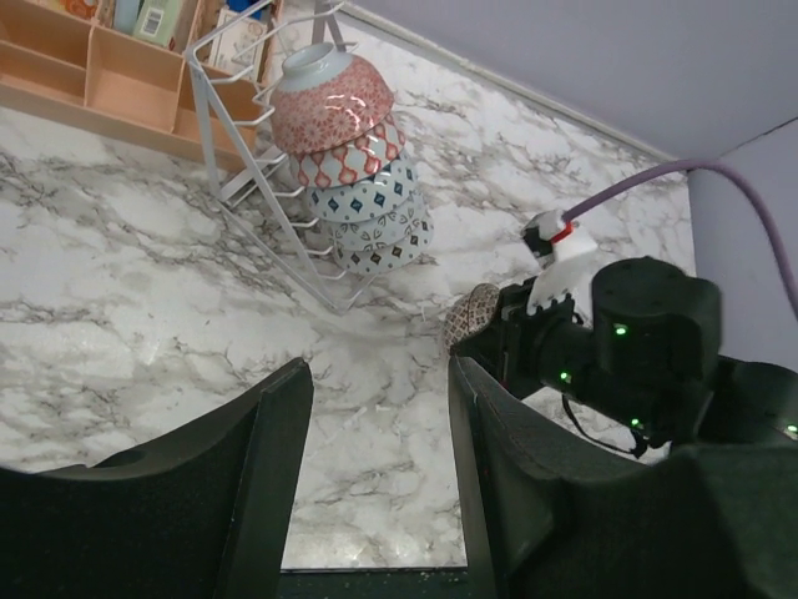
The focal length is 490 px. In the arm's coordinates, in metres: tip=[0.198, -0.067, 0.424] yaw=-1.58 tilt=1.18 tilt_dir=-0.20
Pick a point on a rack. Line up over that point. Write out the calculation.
Rack: at (303, 258)
Where the gripper would land: (229, 419)
Error right in the picture ≈ 0.054 m
Error up in the picture ≈ 0.165 m
Picture right, in the arm's axes = (cos(yaw), sin(yaw)) = (cos(-1.58), sin(-1.58)) = (-0.009, -1.000)
Picture up, in the arm's axes = (-sin(yaw), cos(yaw)) = (1.000, -0.009)
Move = error right × picture right + error up × picture up = 0.054 × (-0.009, -1.000) + 0.165 × (1.000, -0.009) = (0.165, -0.055) m
New position = tip + move = (0.198, -0.067) + (0.165, -0.055) = (0.363, -0.122) m
Length of the move = √(0.165² + (-0.055)²) = 0.174 m
Lined up before the move (within 0.02 m)? 0.174 ≥ 0.02, so no
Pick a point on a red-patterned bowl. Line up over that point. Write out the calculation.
Red-patterned bowl: at (331, 96)
Where the gripper would land: (229, 419)
Error right in the picture ≈ 0.033 m
Error up in the picture ≈ 0.246 m
Picture right, in the arm's axes = (cos(yaw), sin(yaw)) = (cos(-1.58), sin(-1.58)) = (-0.009, -1.000)
Picture up, in the arm's axes = (-sin(yaw), cos(yaw)) = (1.000, -0.009)
Move = error right × picture right + error up × picture up = 0.033 × (-0.009, -1.000) + 0.246 × (1.000, -0.009) = (0.246, -0.035) m
New position = tip + move = (0.198, -0.067) + (0.246, -0.035) = (0.444, -0.102) m
Length of the move = √(0.246² + (-0.035)²) = 0.248 m
Lined up before the move (within 0.02 m)? 0.248 ≥ 0.02, so no
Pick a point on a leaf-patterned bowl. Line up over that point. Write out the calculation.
Leaf-patterned bowl: at (380, 231)
Where the gripper would land: (229, 419)
Error right in the picture ≈ 0.110 m
Error up in the picture ≈ 0.175 m
Picture right, in the arm's axes = (cos(yaw), sin(yaw)) = (cos(-1.58), sin(-1.58)) = (-0.009, -1.000)
Picture up, in the arm's axes = (-sin(yaw), cos(yaw)) = (1.000, -0.009)
Move = error right × picture right + error up × picture up = 0.110 × (-0.009, -1.000) + 0.175 × (1.000, -0.009) = (0.174, -0.112) m
New position = tip + move = (0.198, -0.067) + (0.174, -0.112) = (0.372, -0.179) m
Length of the move = √(0.174² + (-0.112)²) = 0.207 m
Lined up before the move (within 0.02 m)? 0.207 ≥ 0.02, so no
